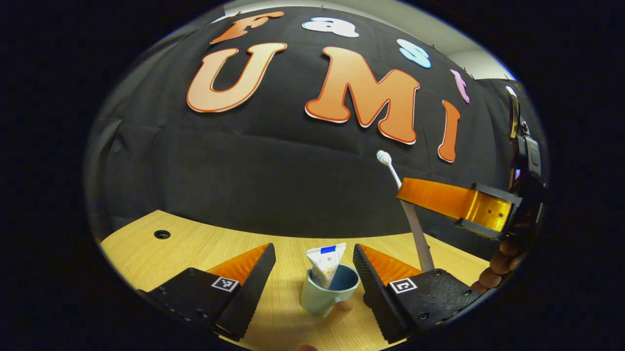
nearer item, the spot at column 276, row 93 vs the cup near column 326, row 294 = the cup near column 326, row 294
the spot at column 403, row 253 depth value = 42 centimetres
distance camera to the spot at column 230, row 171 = 41 centimetres
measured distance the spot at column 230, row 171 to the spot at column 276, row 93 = 28 centimetres
